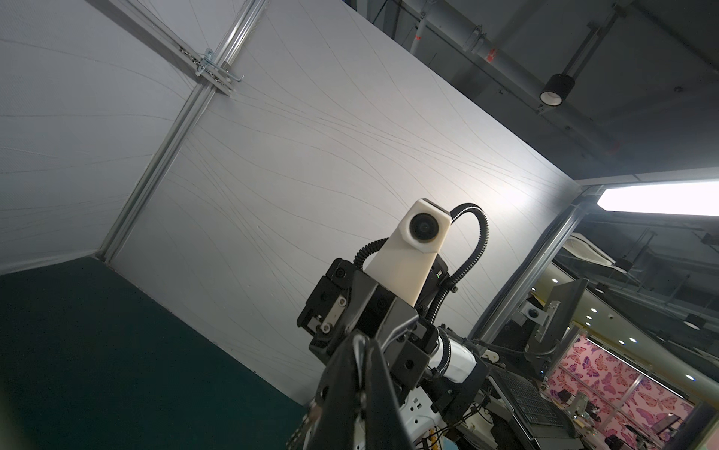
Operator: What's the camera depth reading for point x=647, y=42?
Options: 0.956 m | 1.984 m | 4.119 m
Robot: 1.984 m
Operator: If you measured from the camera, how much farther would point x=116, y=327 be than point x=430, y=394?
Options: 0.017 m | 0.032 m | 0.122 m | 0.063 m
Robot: 0.122 m
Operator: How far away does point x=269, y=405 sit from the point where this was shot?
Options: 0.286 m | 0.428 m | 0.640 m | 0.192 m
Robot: 0.640 m
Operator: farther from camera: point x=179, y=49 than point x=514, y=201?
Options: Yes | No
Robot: No
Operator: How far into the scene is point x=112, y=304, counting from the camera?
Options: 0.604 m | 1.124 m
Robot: 0.604 m
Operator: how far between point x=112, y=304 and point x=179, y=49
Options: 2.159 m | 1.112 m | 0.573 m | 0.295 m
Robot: 0.573 m
